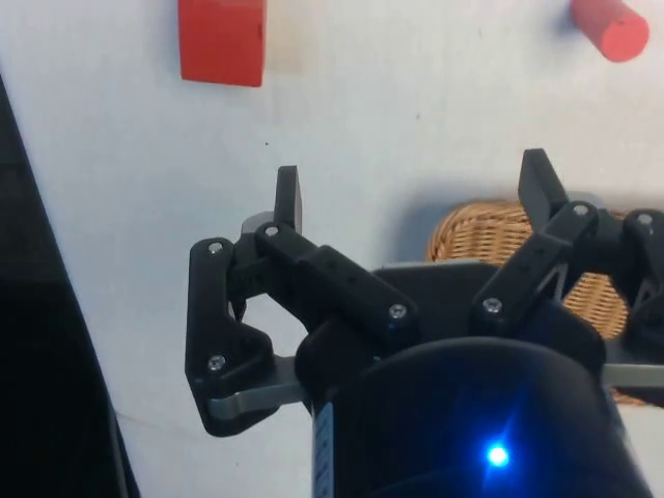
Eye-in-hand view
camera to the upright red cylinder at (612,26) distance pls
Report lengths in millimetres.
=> 353 millimetres
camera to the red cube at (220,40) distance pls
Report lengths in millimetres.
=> 377 millimetres
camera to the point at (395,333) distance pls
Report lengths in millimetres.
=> 132 millimetres
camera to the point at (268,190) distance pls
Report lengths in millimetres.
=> 498 millimetres
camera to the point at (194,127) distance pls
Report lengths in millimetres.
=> 465 millimetres
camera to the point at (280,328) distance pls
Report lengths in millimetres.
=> 589 millimetres
